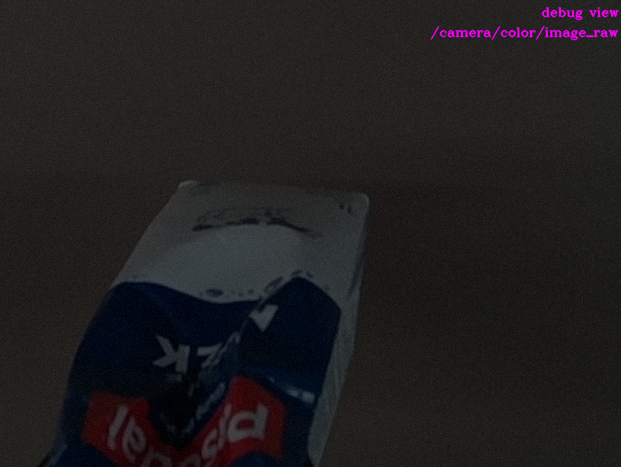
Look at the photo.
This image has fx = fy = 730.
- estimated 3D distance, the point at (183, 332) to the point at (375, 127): 0.320 metres
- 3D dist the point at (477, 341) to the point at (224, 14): 0.260 metres
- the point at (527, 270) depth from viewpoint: 0.473 metres
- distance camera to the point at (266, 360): 0.131 metres
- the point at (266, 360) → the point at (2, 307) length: 0.381 metres
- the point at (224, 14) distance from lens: 0.416 metres
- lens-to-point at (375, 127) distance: 0.441 metres
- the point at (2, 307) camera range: 0.459 metres
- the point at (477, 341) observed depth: 0.485 metres
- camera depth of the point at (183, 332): 0.138 metres
